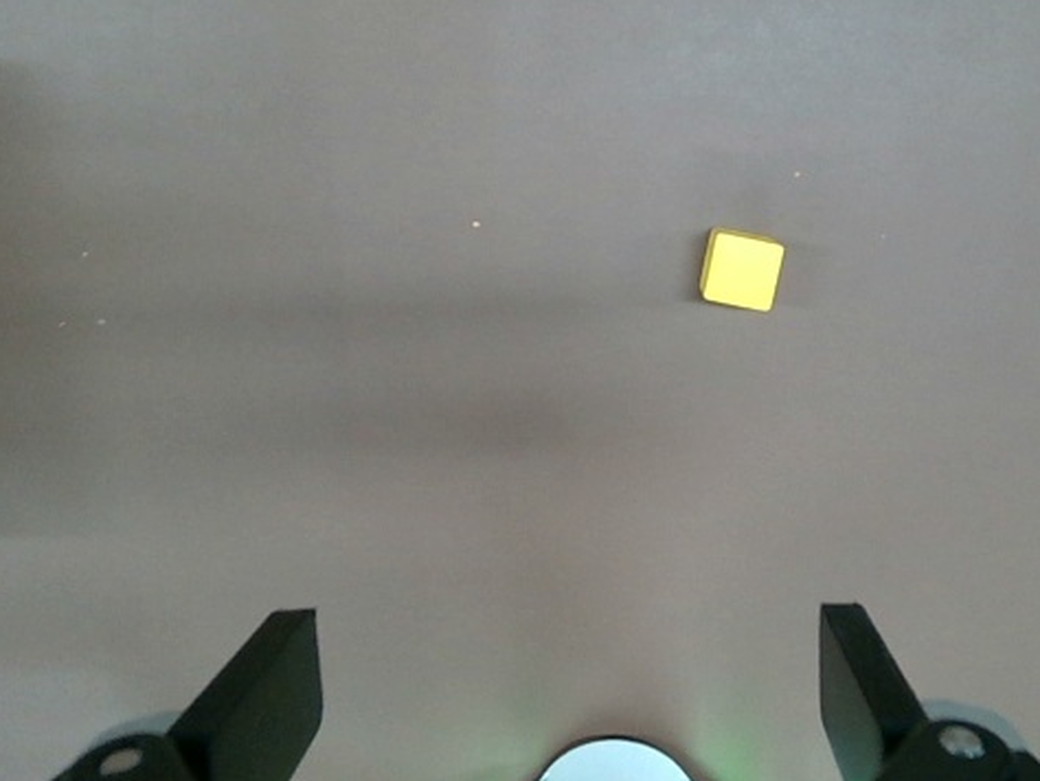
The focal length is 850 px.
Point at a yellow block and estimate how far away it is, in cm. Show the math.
Position in the image: (740, 259)
Endpoints: (734, 306), (748, 233)
Size in pixels = sqrt((748 - 734)**2 + (306 - 233)**2) = 74 px
True size ~ 5.4 cm
Distance = focal length * true size / size in pixels = 850 * 5.4 / 74 = 62.0 cm
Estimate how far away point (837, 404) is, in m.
0.680
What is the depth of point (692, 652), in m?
0.727
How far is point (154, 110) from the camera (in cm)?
64.3
